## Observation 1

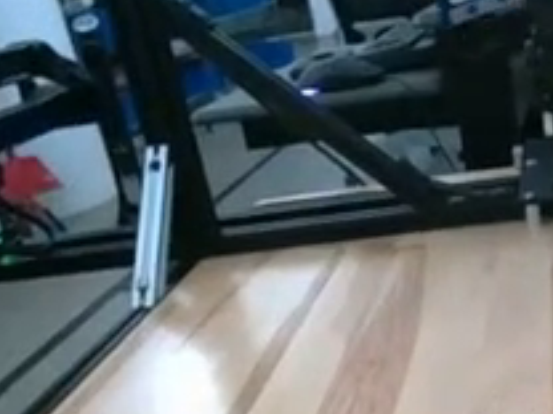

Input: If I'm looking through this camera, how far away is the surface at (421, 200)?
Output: 75.6 cm
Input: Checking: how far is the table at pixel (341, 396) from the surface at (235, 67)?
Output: 37.2 cm
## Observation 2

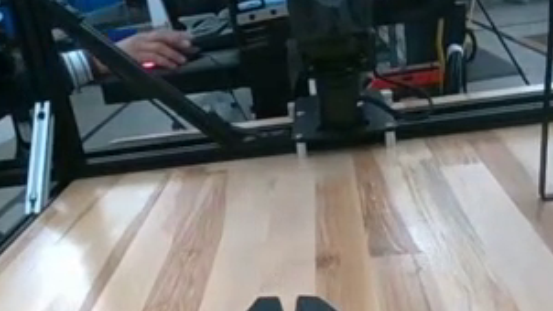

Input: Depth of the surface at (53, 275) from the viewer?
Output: 51.8 cm
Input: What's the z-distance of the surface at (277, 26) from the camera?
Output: 59.1 cm
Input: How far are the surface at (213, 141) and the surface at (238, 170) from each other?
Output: 9.7 cm
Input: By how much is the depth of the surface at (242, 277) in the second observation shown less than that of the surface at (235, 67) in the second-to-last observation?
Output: 31.0 cm
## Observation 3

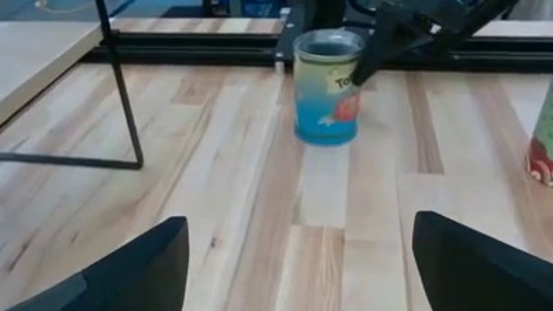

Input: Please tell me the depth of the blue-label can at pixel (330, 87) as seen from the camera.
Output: 41.9 cm
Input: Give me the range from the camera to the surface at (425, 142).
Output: 46.2 cm
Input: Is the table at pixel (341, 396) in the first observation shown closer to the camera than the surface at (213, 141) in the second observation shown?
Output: yes
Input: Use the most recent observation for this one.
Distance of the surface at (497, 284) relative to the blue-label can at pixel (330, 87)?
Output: 35.4 cm
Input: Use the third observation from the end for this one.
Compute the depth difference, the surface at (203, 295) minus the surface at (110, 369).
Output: 11.0 cm
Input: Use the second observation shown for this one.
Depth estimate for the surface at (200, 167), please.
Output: 75.3 cm
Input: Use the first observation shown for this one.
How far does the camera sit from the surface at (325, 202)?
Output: 82.5 cm
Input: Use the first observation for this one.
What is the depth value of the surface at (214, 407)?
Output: 52.1 cm
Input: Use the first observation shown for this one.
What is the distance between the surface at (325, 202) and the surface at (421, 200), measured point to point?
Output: 10.5 cm
